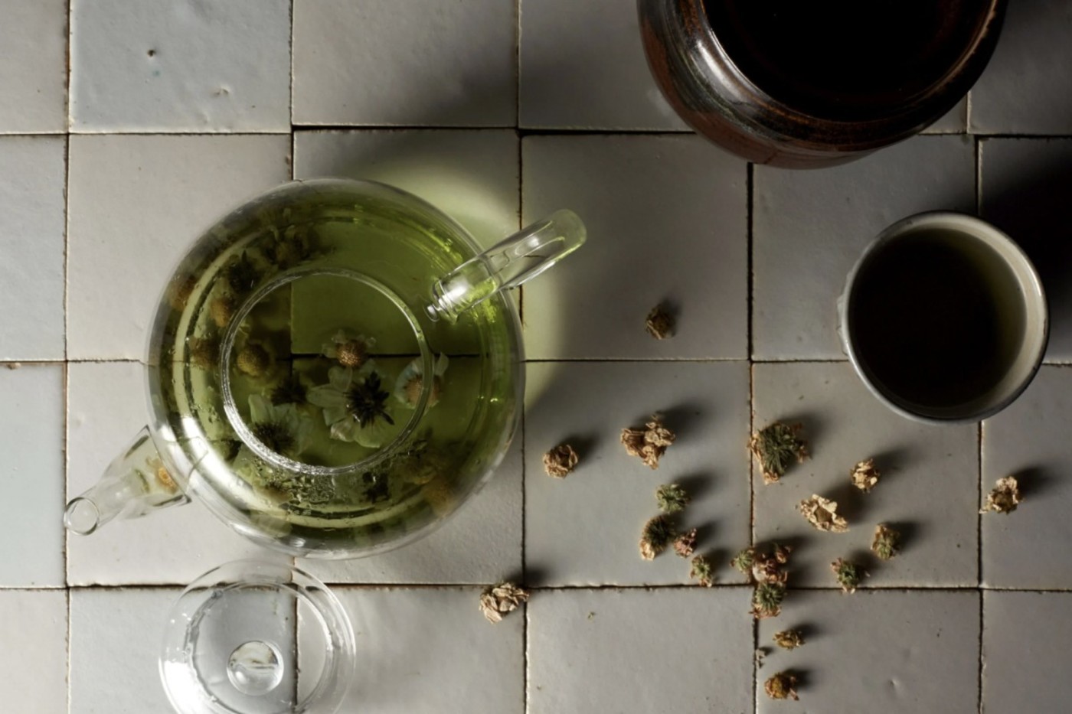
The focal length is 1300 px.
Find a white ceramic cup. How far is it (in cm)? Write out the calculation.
Pixel: (945, 318)
Endpoints: (891, 226), (996, 413)
Apparent span = √((996 - 891)² + (413 - 226)²) = 214 px
Physical span ≈ 8.3 cm
Distance = focal length · physical span / apparent span = 1300 · 8.3 / 214 = 50.4 cm
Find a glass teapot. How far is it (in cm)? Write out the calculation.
Pixel: (330, 372)
Endpoints: (69, 526), (579, 222)
Apparent span = √((579 - 69)² + (526 - 222)²) = 594 px
Physical span ≈ 20.5 cm
Distance = focal length · physical span / apparent span = 1300 · 20.5 / 594 = 44.9 cm
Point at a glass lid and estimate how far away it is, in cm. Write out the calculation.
Pixel: (256, 644)
Endpoints: (164, 644), (353, 642)
Apparent span = √((353 - 164)² + (644 - 642)²) = 189 px
Physical span ≈ 7.4 cm
Distance = focal length · physical span / apparent span = 1300 · 7.4 / 189 = 50.9 cm
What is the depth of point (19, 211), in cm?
52.7
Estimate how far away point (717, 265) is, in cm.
52.3
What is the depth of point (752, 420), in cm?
52.4
